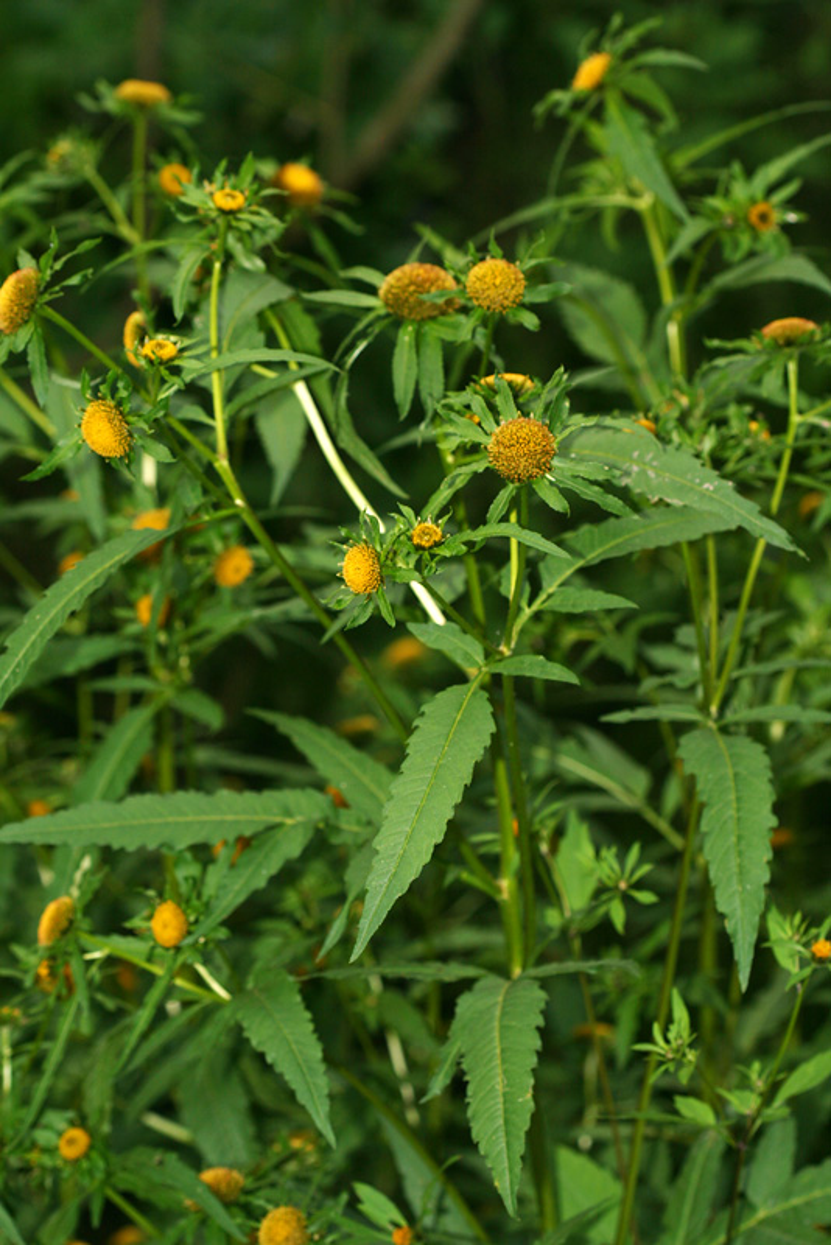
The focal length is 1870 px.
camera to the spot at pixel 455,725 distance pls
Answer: 15.9 in
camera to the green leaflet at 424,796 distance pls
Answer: 15.4 in
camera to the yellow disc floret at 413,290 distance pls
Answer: 17.4 in
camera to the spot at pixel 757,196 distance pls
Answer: 20.9 in
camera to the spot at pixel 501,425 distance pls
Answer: 15.7 in
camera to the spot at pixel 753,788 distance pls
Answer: 16.9 in
